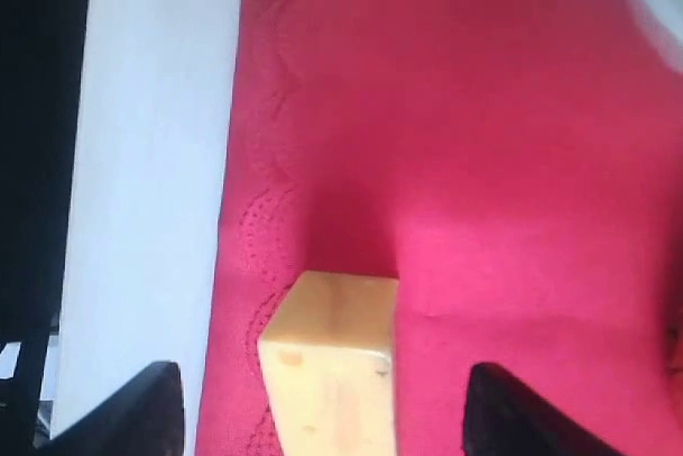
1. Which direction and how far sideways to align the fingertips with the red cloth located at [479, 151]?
Right: 2 inches.
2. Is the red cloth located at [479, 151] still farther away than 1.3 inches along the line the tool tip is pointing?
Yes.
